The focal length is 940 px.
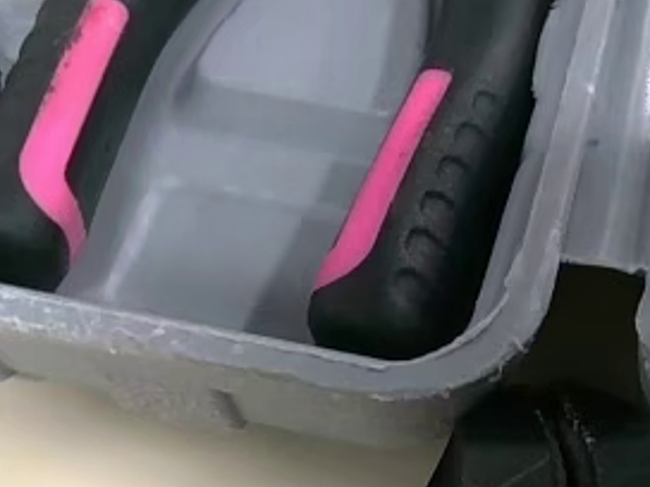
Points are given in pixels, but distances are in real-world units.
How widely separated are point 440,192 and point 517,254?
1.2cm

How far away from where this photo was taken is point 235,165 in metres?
0.117

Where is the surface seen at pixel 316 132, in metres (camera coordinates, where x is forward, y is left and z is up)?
(0.116, 0.001, 0.013)

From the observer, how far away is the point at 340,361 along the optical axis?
7.9 centimetres

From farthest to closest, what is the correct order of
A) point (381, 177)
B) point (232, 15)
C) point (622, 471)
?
point (232, 15)
point (381, 177)
point (622, 471)

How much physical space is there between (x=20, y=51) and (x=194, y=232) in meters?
0.026

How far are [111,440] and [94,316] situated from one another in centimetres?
3.1

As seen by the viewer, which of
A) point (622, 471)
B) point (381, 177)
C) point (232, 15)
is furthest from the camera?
point (232, 15)

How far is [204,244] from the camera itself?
112mm

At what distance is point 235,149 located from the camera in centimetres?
11.8

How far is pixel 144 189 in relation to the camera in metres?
0.116

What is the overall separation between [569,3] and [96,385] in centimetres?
6.5

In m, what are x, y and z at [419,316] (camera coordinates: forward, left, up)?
(0.086, -0.009, -0.007)

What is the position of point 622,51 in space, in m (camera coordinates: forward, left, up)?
(0.098, -0.031, 0.020)

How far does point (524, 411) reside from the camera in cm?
8.3

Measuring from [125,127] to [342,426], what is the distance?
0.047 m

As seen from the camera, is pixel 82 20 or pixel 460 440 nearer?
pixel 460 440

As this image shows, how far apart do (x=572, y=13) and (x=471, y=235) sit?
0.099ft

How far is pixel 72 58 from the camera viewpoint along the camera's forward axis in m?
0.106

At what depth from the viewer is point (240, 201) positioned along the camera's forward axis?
0.376 feet

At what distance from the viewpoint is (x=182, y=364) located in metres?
0.083
